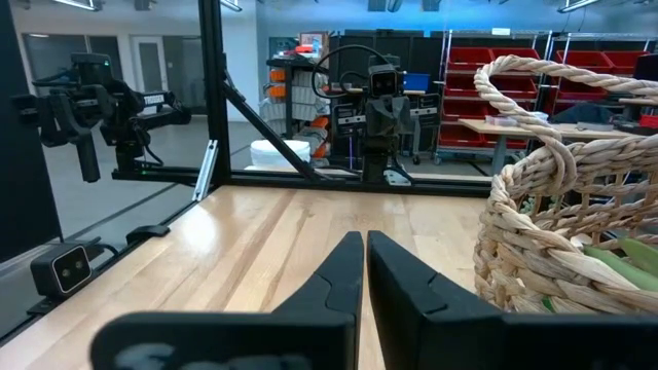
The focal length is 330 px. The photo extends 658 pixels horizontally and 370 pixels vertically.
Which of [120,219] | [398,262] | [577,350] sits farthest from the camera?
[120,219]

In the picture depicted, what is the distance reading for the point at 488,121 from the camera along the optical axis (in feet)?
8.41

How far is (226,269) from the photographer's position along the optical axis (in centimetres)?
43.7

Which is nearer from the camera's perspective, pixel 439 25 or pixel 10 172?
pixel 10 172

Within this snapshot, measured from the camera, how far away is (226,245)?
19.71 inches

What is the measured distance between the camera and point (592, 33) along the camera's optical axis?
3.81 meters

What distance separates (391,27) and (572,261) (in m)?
4.90

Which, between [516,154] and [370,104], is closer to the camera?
[370,104]

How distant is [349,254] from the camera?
8.6 cm

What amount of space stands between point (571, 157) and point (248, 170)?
2.344ft

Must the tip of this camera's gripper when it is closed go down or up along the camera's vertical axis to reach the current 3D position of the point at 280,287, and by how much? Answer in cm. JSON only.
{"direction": "down", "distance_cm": 10.3}

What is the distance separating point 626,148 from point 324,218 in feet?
1.46

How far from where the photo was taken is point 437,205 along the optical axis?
26.70 inches

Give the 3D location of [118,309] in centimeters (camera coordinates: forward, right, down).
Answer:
(35.6, -22.9, 13.3)

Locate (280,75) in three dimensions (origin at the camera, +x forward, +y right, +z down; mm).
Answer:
(2481, -373, -835)

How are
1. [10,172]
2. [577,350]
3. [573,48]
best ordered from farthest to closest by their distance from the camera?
[573,48] → [10,172] → [577,350]

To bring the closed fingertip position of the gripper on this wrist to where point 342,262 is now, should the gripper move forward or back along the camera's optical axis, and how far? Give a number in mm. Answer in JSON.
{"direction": "back", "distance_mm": 29}

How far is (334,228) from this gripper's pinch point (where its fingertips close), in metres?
0.46

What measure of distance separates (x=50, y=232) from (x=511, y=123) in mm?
3224

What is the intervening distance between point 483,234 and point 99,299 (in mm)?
408

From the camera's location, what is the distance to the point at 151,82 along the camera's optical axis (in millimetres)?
5033

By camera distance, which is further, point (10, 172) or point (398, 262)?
point (10, 172)

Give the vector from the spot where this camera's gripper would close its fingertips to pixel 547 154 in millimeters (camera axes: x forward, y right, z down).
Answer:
(111, 135, -40)

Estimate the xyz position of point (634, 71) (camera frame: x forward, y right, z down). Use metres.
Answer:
(3.366, 3.120, -1.184)

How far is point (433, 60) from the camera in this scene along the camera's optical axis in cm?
381.4

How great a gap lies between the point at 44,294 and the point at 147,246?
14.1cm

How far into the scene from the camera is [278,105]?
8.251ft
